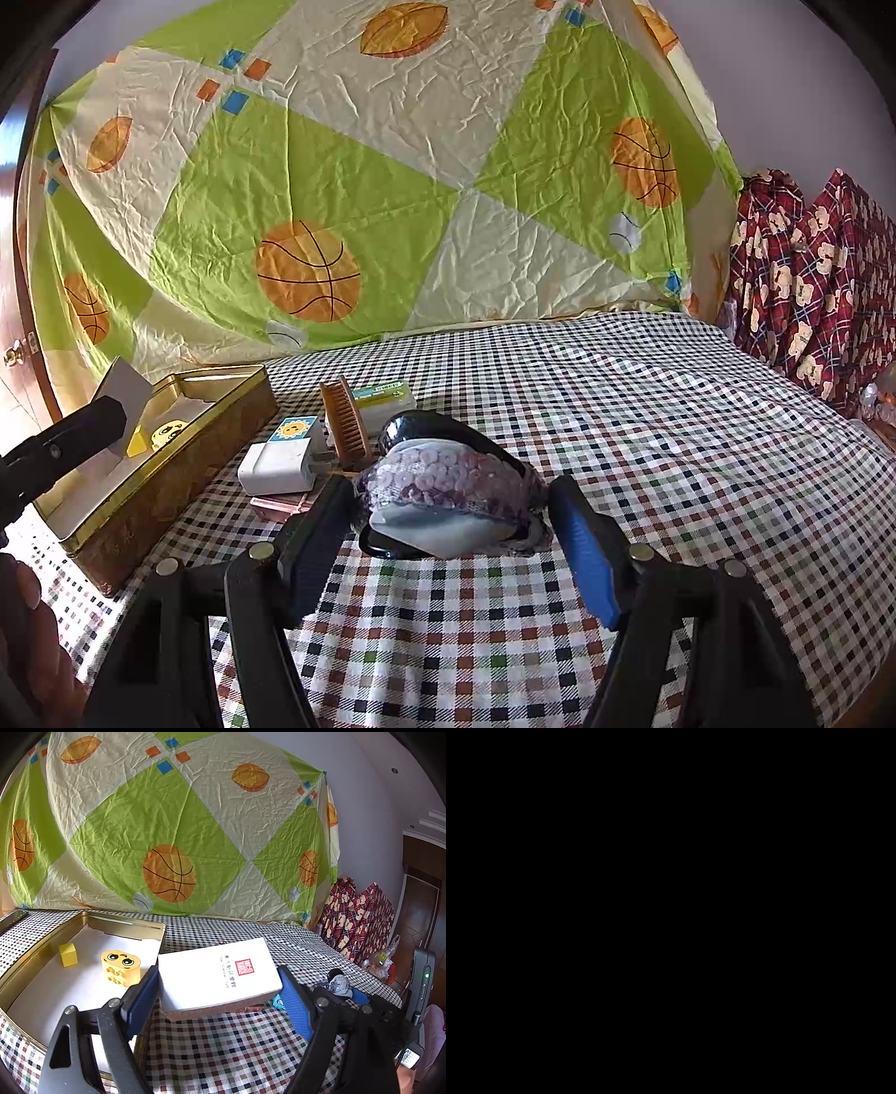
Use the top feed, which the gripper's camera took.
Checking: how far is the cloth near (644, 429) from my camera right now?
A. 24 cm
B. 11 cm
C. 50 cm
D. 5 cm
A
What's the distance between the cloth near (644, 429) and the spot at (381, 551)?
A. 16 cm
B. 22 cm
B
What is the distance between the camera and the spot at (183, 499)?
A. 10 cm
B. 41 cm
C. 20 cm
C
what's the real distance the spot at (183, 499) to the spot at (209, 395)
A. 21 cm
B. 74 cm
C. 11 cm
D. 40 cm
A
Distance from the spot at (594, 501) to the spot at (622, 424)?
A. 4 cm
B. 9 cm
C. 6 cm
B
i need the depth for the spot at (622, 424)
A. 35 cm
B. 25 cm
C. 49 cm
B
Say which is more distant from the camera: the spot at (209, 395) or the spot at (429, 429).
A. the spot at (209, 395)
B. the spot at (429, 429)
A
